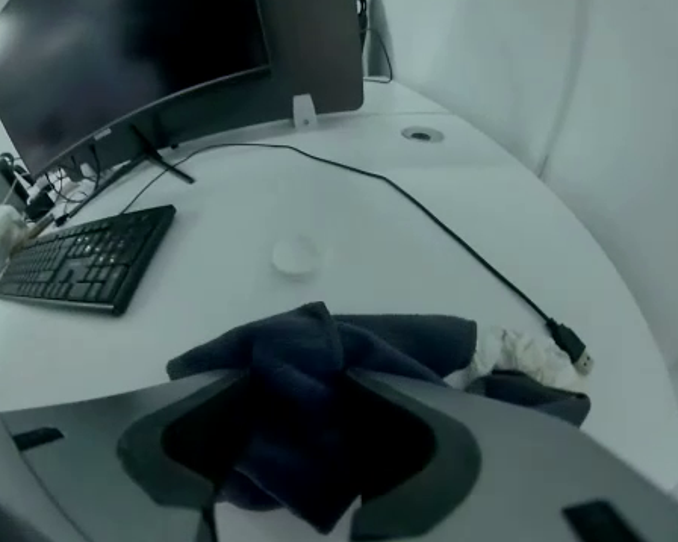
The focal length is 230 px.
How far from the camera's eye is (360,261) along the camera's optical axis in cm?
18.0

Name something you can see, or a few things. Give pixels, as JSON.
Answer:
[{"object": "cloth", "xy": [409, 341]}]

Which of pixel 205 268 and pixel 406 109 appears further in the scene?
pixel 406 109

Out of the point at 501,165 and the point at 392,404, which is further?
the point at 501,165

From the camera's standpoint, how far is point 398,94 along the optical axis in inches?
19.03

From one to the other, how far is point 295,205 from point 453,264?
0.512 ft

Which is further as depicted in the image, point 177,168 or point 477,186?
point 177,168

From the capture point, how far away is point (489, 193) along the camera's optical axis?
0.220 metres

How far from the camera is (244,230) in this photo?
0.676ft

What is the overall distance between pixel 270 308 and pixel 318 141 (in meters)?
0.276

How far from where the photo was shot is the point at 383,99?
460mm

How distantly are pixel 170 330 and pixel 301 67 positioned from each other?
419mm

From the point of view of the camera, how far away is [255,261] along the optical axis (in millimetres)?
183

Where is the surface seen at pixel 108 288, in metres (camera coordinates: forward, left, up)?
(0.143, 0.204, -0.019)

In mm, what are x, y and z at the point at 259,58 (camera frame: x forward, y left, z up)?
(205, 89, 264)

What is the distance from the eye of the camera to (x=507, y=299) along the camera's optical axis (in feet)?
0.506

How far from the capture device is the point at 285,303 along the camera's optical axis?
160 mm

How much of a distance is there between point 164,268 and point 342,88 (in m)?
0.394
